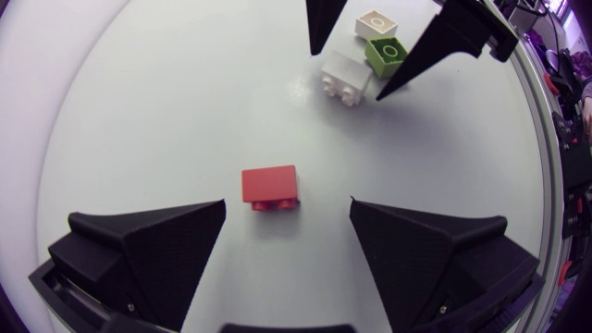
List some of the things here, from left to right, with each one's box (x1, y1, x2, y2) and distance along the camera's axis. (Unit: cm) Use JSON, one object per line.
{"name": "red toy brick", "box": [241, 166, 299, 211], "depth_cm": 11.7}
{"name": "white toy brick", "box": [321, 52, 373, 106], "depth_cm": 13.2}
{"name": "white toy brick", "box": [355, 10, 398, 40], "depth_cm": 16.4}
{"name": "green toy brick", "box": [365, 37, 408, 79], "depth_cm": 15.2}

